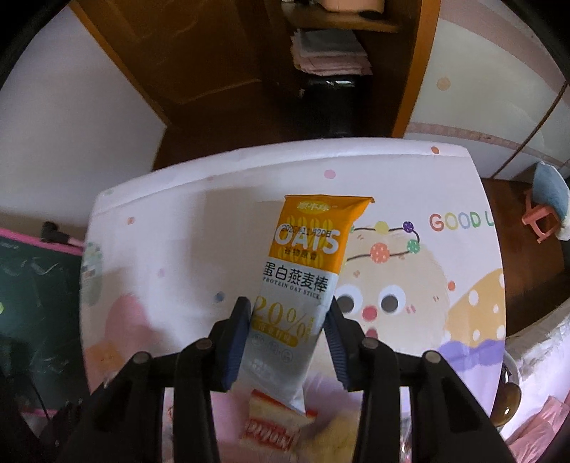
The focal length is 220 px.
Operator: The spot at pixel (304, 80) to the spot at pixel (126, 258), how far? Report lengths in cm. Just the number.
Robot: 85.1
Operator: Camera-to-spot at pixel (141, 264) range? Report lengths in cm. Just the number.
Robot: 24.9
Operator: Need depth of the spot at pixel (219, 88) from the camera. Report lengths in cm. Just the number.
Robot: 100.4
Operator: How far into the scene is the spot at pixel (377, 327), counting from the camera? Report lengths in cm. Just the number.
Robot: 18.5
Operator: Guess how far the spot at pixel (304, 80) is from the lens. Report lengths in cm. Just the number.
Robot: 67.9
